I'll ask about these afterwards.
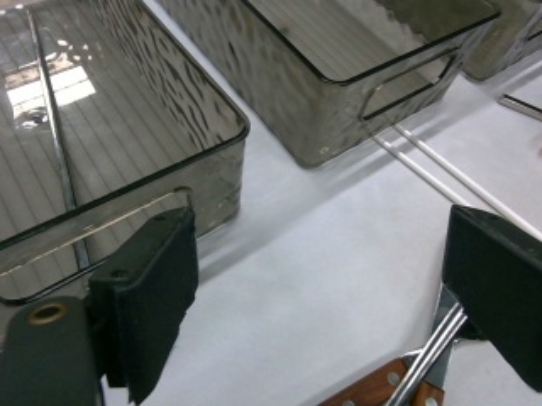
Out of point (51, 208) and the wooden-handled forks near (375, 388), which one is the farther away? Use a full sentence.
Of point (51, 208) and the wooden-handled forks near (375, 388), the more distant from the viewpoint is point (51, 208).
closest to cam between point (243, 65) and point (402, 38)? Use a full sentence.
Checking point (243, 65) against point (402, 38), the one with less depth is point (243, 65).
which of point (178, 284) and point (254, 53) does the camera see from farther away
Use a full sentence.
When point (178, 284) and point (254, 53) are compared by camera distance, the farther is point (254, 53).
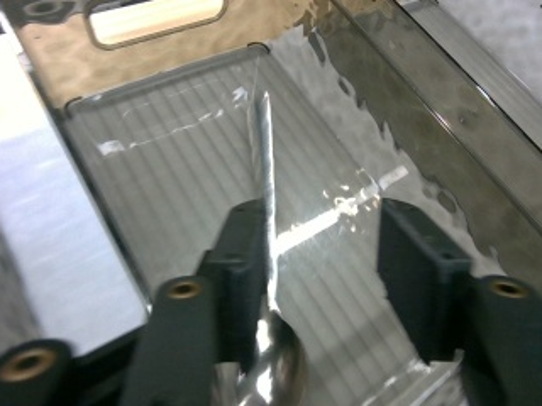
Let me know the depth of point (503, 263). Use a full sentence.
In this image, the depth of point (503, 263) is roughly 0.175m.
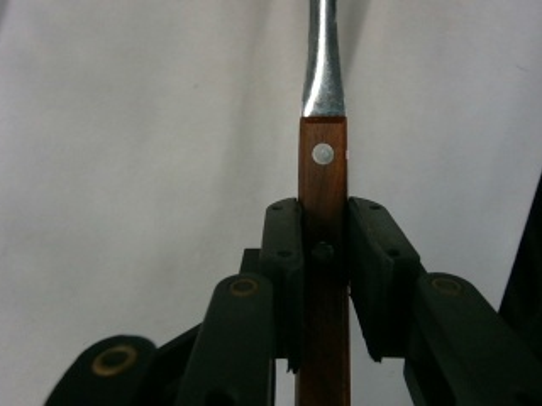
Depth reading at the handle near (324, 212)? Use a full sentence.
From where the picture was taken, the handle near (324, 212) is about 0.088m away.
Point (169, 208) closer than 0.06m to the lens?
no
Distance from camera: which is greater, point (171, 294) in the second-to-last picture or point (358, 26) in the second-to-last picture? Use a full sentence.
Comparing point (171, 294) in the second-to-last picture with point (358, 26) in the second-to-last picture, the object at greater depth is point (358, 26) in the second-to-last picture.
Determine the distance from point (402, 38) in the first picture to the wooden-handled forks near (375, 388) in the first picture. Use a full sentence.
Point (402, 38) in the first picture and the wooden-handled forks near (375, 388) in the first picture are 0.273m apart.
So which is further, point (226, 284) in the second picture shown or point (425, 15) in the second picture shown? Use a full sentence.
Comparing how far point (226, 284) in the second picture shown and point (425, 15) in the second picture shown are from the camera, the farther is point (425, 15) in the second picture shown.
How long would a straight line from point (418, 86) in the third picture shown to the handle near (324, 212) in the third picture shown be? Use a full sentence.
From point (418, 86) in the third picture shown to the handle near (324, 212) in the third picture shown it is 0.088m.
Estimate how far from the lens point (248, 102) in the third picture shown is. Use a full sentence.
The estimated depth of point (248, 102) in the third picture shown from the camera is 0.144m.
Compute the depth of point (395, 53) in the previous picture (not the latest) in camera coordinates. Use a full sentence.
The image puts point (395, 53) in the previous picture (not the latest) at a depth of 0.222m.
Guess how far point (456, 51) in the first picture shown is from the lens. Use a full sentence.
The distance from the camera to point (456, 51) in the first picture shown is 0.234m.
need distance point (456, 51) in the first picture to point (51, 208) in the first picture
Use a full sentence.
The vector from point (456, 51) in the first picture to point (51, 208) in the first picture has a length of 0.269m.
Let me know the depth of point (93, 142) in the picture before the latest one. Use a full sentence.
The depth of point (93, 142) in the picture before the latest one is 0.226m.
